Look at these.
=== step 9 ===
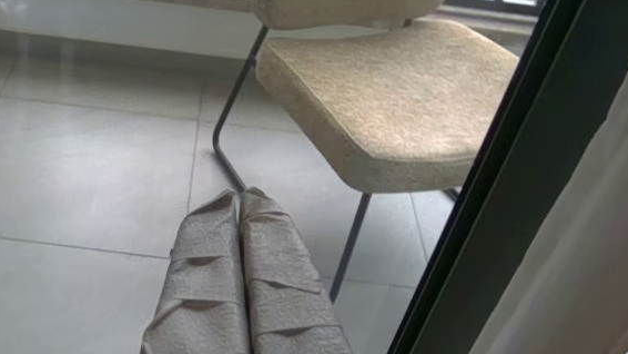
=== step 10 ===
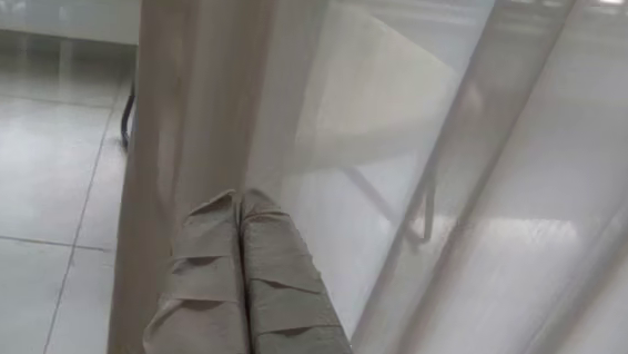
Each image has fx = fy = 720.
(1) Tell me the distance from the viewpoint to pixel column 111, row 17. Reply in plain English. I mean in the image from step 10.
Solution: The depth of pixel column 111, row 17 is 6.8 feet.
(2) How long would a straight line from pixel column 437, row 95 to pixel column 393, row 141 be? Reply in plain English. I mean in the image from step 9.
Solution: As the crow flies, pixel column 437, row 95 to pixel column 393, row 141 is 0.8 feet.
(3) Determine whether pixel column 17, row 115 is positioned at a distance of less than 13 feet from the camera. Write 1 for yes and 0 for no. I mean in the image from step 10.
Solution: 1
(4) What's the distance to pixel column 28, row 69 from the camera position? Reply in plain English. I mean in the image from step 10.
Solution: Looking through the camera, pixel column 28, row 69 is about 6.6 feet away.
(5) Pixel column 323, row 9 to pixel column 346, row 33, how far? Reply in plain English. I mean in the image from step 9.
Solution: Pixel column 323, row 9 and pixel column 346, row 33 sit about 0.4 feet from each other.
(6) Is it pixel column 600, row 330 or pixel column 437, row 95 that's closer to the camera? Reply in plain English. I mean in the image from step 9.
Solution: From the camera's viewpoint, the closer of pixel column 600, row 330 and pixel column 437, row 95 is pixel column 600, row 330.
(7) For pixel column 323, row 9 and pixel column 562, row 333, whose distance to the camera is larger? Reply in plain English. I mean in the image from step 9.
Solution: Of pixel column 323, row 9 and pixel column 562, row 333, the camera is farther from pixel column 323, row 9.
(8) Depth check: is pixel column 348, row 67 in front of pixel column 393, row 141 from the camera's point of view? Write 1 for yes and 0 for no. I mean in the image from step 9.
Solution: 0
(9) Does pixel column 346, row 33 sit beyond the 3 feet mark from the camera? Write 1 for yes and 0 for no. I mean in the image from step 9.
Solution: 1
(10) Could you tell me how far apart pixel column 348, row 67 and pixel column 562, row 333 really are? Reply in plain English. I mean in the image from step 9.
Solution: Measured point to point, pixel column 348, row 67 and pixel column 562, row 333 are 3.9 feet apart.
